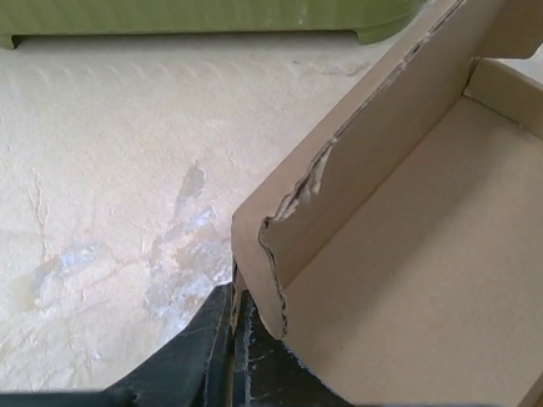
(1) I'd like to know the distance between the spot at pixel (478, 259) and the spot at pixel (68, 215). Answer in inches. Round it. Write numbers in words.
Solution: Nine inches
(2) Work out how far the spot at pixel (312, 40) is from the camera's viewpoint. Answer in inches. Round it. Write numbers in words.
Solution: Thirteen inches
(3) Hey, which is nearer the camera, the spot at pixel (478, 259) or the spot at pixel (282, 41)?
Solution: The spot at pixel (478, 259)
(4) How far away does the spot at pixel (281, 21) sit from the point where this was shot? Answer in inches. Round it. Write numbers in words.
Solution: Twelve inches
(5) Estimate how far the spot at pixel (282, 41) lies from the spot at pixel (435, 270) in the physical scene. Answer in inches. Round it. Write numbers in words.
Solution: Seven inches
